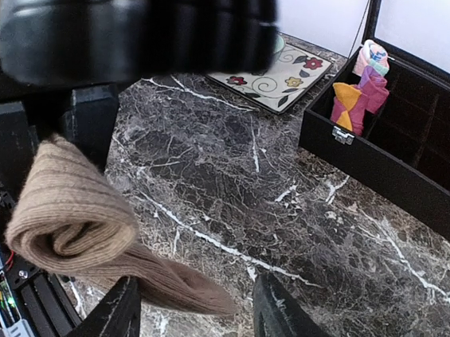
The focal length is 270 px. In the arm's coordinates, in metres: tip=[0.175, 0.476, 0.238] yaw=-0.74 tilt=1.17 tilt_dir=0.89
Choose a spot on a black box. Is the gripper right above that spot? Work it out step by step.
Black box: at (407, 137)
Going straight down, the gripper lands at: (229, 324)
Offset right in the image ≈ 0.285 m
Offset up in the image ≈ 0.198 m
Image right, in the arm's axes = (cos(yaw), sin(yaw)) = (cos(-0.74), sin(-0.74)) = (0.738, -0.674)
Image up, in the arm's axes = (-sin(yaw), cos(yaw)) = (0.674, 0.738)
Move = offset right × image right + offset up × image up = 0.285 × (0.738, -0.674) + 0.198 × (0.674, 0.738) = (0.344, -0.046) m
Target = tip + move = (0.175, 0.476) + (0.344, -0.046) = (0.519, 0.430) m
Distance to move = √(0.344² + (-0.046)²) = 0.347 m
Lined up (within 0.02 m)? 0.347 ≥ 0.02, so no
